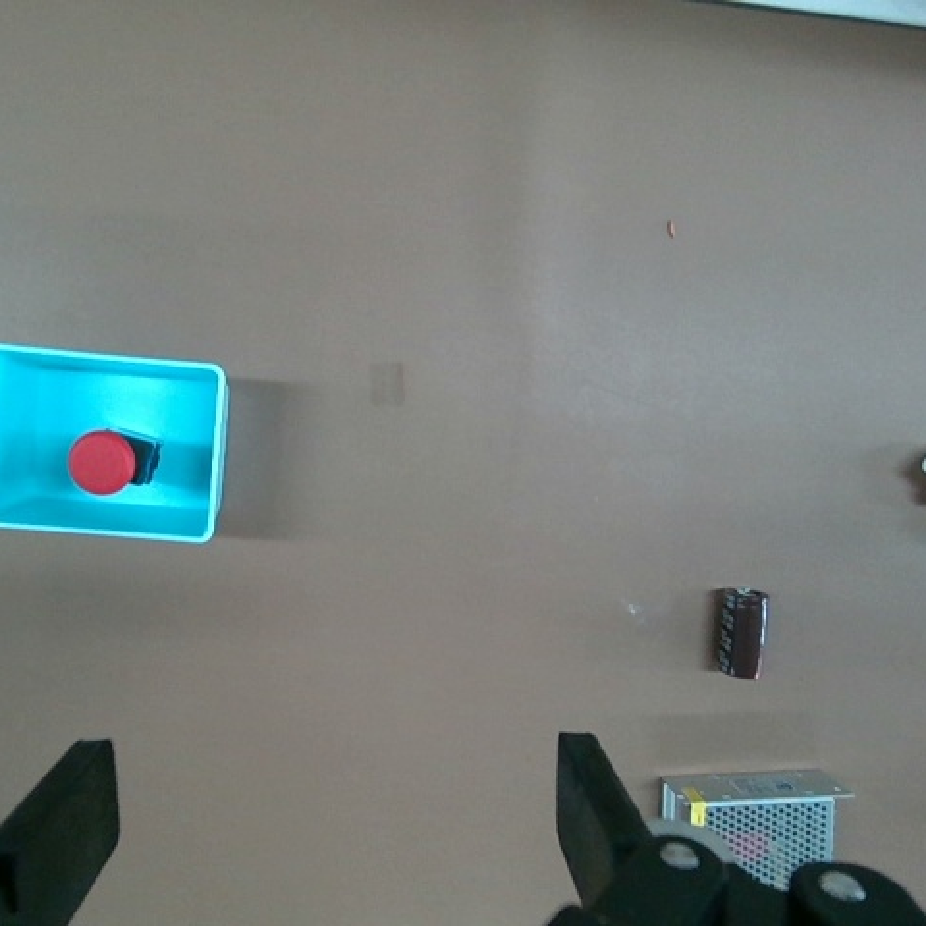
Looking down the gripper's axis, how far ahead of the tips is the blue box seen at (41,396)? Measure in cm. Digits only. 35.0
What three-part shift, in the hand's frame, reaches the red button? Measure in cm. left 15.9; up 4.8; forward 27.9
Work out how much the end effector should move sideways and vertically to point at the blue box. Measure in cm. left 22.6; up 8.3
